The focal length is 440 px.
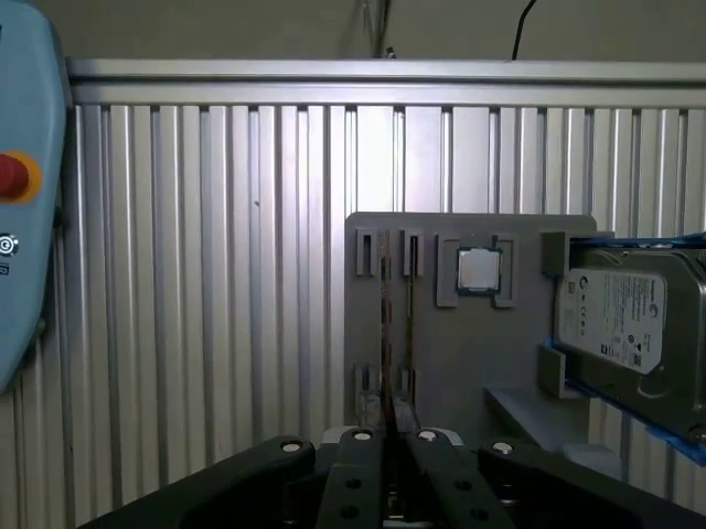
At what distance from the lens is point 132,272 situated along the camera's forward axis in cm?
35.6

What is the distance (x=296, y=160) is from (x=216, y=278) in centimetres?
11.6

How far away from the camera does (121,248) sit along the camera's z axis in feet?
1.161

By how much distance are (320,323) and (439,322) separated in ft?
0.319

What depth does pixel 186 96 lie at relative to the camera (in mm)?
349

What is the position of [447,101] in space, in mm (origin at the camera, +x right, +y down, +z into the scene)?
(76, -136, 353)

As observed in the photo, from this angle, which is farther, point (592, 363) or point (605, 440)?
point (605, 440)

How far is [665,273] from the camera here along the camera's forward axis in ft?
0.774

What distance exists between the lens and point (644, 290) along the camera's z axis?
0.252m

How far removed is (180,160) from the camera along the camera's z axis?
353mm

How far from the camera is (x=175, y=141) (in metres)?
0.352

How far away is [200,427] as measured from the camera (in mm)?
363

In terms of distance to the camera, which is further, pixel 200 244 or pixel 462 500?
pixel 200 244

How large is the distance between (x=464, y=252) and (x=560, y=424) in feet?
0.556

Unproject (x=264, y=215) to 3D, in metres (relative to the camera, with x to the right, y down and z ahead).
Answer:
(-0.073, -0.044, 0.355)

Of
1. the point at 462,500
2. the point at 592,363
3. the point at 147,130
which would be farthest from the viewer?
the point at 147,130

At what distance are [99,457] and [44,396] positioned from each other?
69 millimetres

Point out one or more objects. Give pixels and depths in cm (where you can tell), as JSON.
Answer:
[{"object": "hard drive", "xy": [618, 314], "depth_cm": 27.4}, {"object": "ram", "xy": [385, 332]}]
